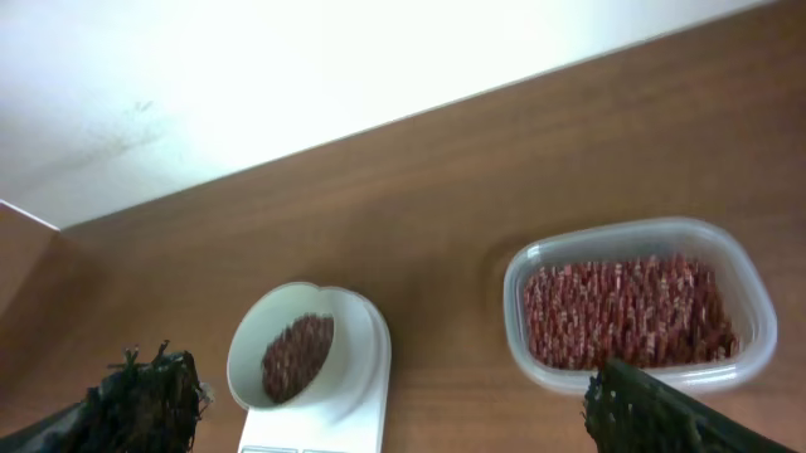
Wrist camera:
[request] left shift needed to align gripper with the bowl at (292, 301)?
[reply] Yep.
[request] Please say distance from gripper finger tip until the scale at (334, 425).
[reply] 322 millimetres from the fingertips.
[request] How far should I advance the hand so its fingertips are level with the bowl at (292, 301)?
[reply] 278 millimetres or so.
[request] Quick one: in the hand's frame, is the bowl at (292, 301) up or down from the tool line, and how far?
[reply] Move 174 millimetres down.
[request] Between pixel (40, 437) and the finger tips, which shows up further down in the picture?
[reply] Pixel (40, 437) is further down in the picture.
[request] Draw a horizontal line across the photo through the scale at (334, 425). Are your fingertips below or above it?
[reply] The fingertips appear above the scale at (334, 425) in the photo.
